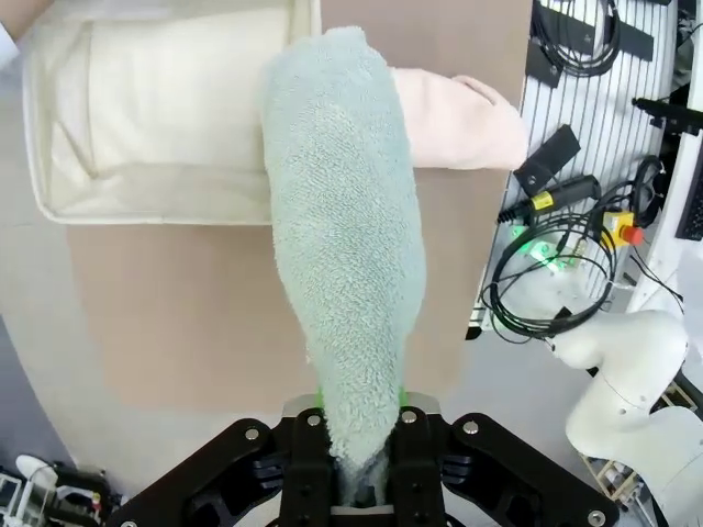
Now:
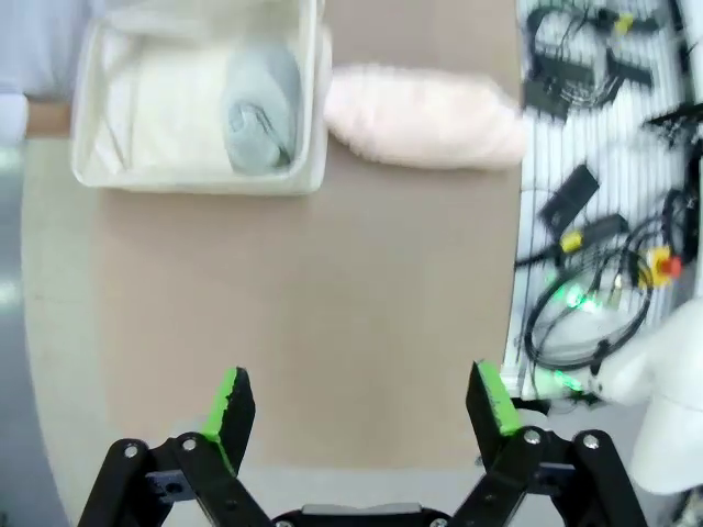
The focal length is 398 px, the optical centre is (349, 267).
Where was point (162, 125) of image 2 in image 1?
[125, 115]
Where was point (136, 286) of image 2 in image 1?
[123, 280]
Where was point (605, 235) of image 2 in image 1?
[576, 199]
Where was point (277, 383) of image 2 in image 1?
[270, 352]
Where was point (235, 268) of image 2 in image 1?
[224, 259]
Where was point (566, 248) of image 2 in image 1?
[537, 205]
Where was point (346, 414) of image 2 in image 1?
hidden
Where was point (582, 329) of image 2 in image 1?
[542, 287]
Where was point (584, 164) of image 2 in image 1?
[569, 124]
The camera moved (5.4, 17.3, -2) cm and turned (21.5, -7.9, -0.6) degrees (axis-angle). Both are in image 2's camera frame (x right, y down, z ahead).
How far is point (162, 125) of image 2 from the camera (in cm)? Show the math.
In image 1: (125, 115)
Lens distortion: too large to triangulate
Depth by eye ≈ 47.2 cm
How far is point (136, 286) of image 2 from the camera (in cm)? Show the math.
In image 1: (123, 280)
Lens distortion: too large to triangulate
Depth by eye ≈ 50.3 cm
